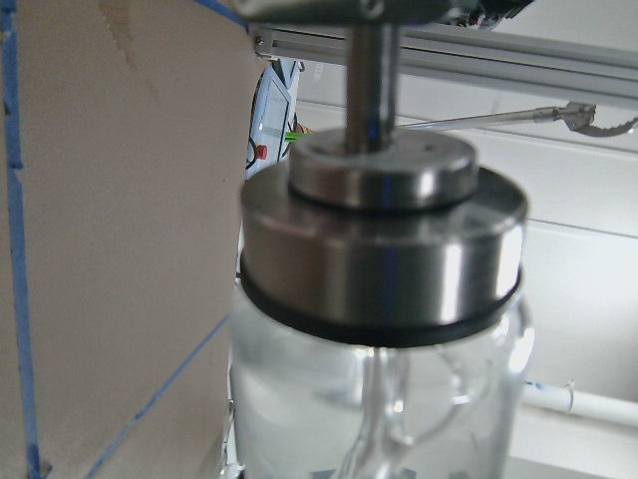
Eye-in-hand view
Prompt: Between point <115, 179> and point <583, 64>, which is at greater depth?
(A) point <583, 64>
(B) point <115, 179>
Response: (A) point <583, 64>

Prompt: Depth estimate for point <269, 38>, please.
(A) 98cm
(B) 57cm
Response: (B) 57cm

Prompt: Depth estimate for point <54, 300>, please.
(A) 31cm
(B) 10cm
(C) 54cm
(D) 18cm
Response: (A) 31cm

